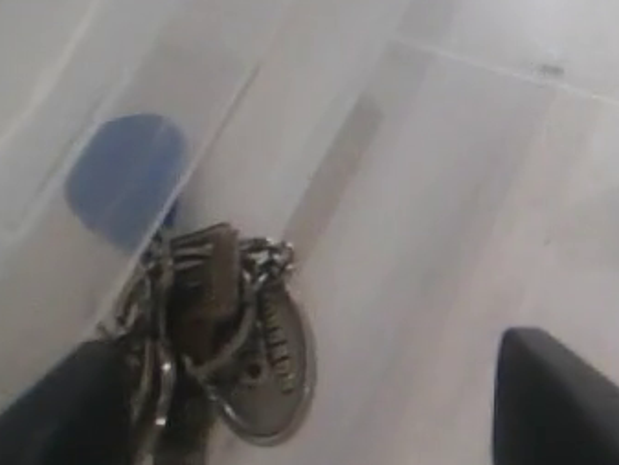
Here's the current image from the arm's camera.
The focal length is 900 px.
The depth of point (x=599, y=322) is 25.7 cm.
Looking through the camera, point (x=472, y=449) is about 25.3 cm away.
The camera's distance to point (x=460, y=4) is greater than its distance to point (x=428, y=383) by 5.2 cm.
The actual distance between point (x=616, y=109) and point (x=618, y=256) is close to 5.0 cm.
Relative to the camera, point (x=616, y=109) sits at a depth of 28.2 cm.
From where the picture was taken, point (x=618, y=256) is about 26.3 cm away.
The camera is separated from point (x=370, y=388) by 26.9 cm.
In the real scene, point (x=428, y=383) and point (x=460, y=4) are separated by 13.6 cm, point to point.
